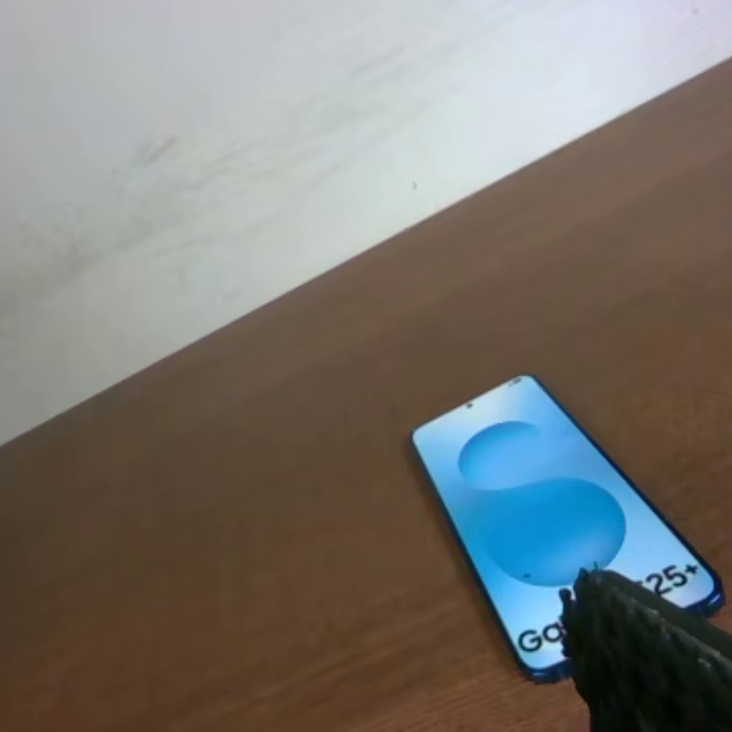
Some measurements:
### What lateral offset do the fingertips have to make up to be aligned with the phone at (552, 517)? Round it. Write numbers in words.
Right by five inches

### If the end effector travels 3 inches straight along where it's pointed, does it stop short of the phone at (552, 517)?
Yes

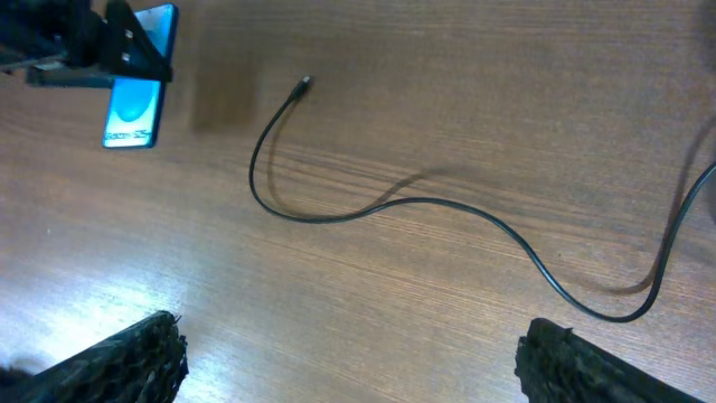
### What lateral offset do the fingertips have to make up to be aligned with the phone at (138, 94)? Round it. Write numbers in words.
Left by nine inches

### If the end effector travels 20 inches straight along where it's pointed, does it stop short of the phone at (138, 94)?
No

